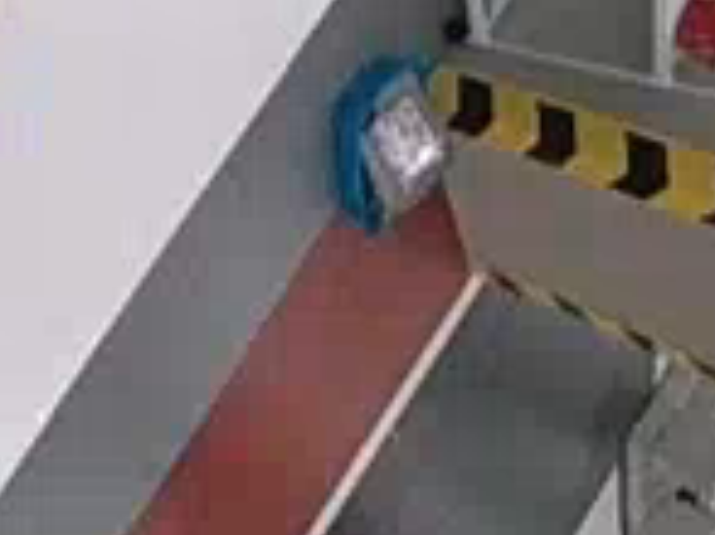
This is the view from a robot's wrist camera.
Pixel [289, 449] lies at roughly 2.50 m from the camera.
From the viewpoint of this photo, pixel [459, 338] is 3.24 m away.
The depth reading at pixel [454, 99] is 2.30 m.
